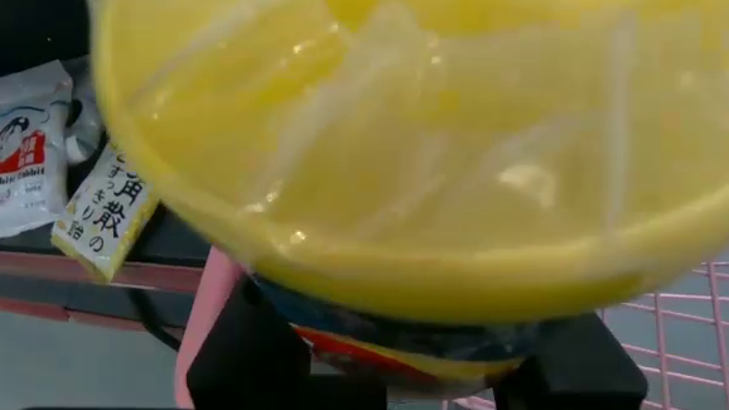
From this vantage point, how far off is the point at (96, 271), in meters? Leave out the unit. 0.422
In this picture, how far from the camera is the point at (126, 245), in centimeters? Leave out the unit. 41.7
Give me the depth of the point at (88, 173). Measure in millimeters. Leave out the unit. 502
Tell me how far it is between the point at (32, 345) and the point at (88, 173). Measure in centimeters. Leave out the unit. 88.7
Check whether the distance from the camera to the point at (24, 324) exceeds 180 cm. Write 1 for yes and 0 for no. 0
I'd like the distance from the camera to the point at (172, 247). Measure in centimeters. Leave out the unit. 41.7
